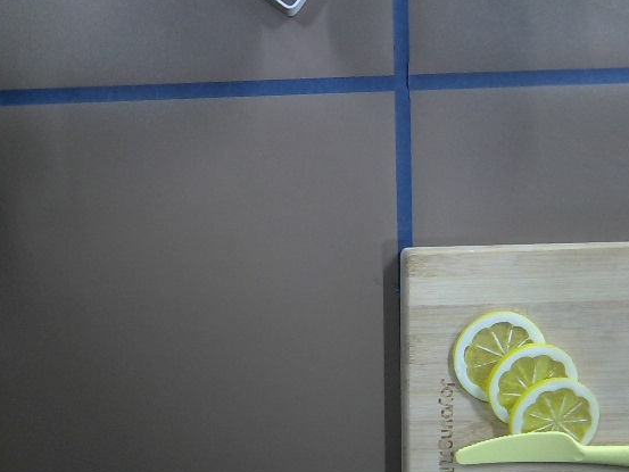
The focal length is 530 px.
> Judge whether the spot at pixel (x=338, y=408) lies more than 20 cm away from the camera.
yes
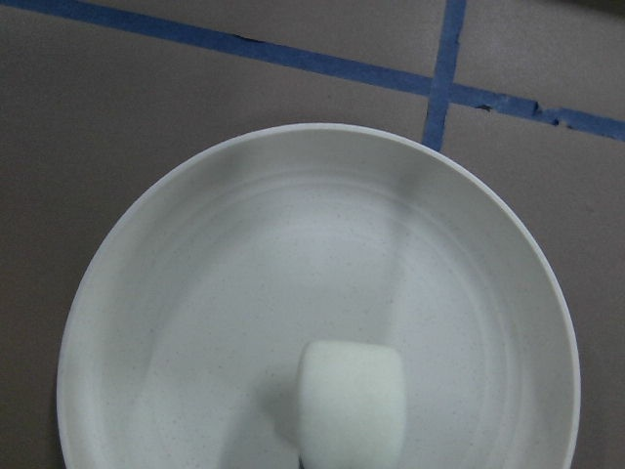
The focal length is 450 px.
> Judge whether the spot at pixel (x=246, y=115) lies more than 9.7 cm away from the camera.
yes
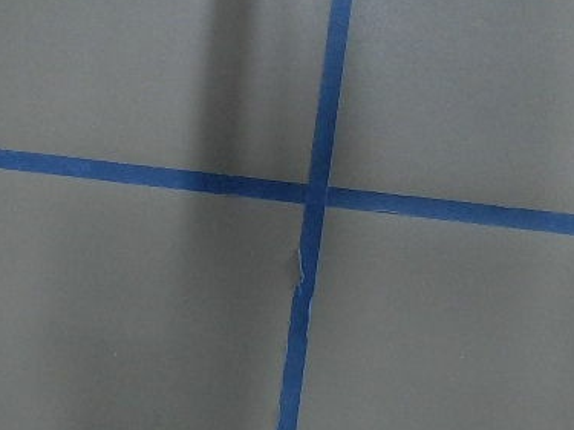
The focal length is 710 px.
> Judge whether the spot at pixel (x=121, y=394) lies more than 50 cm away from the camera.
no
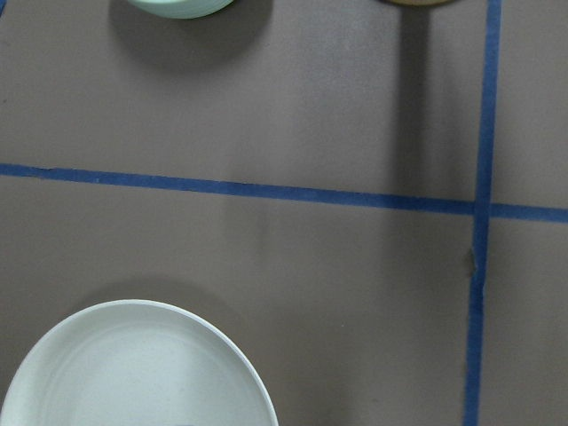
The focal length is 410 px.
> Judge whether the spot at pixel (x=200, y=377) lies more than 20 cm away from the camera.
yes
